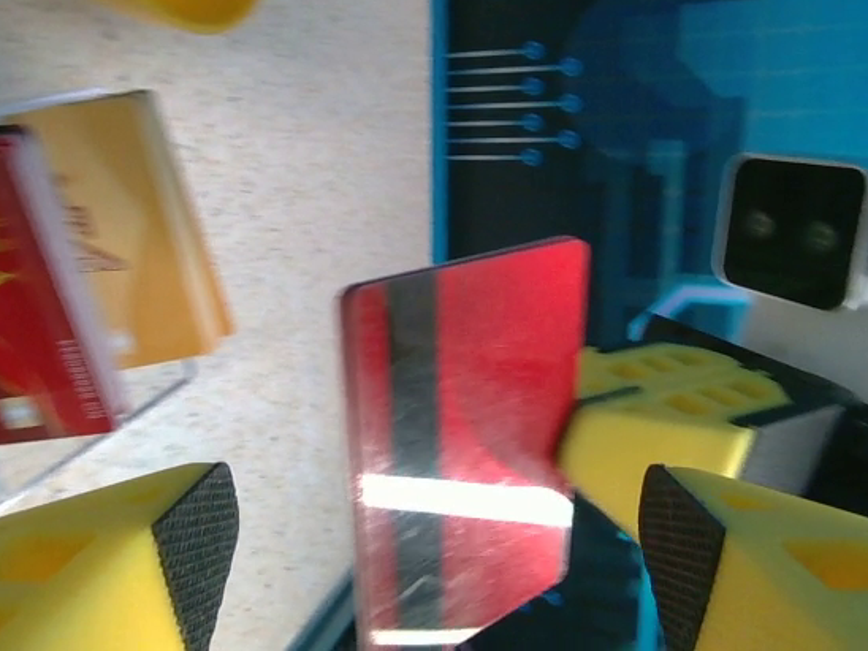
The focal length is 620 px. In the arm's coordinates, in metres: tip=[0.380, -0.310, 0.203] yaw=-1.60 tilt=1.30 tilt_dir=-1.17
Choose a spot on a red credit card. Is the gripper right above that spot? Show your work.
Red credit card: at (463, 349)
Spot straight below the gripper: left of the image
Error right in the image ~ 0.021 m
Error up in the image ~ 0.019 m
Image right, in the arm's axes = (cos(yaw), sin(yaw)) = (cos(-1.60), sin(-1.60)) = (-0.029, -1.000)
Image up, in the arm's axes = (-sin(yaw), cos(yaw)) = (1.000, -0.029)
Move = error right * image right + error up * image up = 0.021 * (-0.029, -1.000) + 0.019 * (1.000, -0.029) = (0.018, -0.022) m
Target = tip + move = (0.380, -0.310) + (0.018, -0.022) = (0.398, -0.332) m
Length of the move = sqrt(0.018**2 + (-0.022)**2) = 0.028 m
Lined up (within 0.02 m)? 0.028 >= 0.02, so no
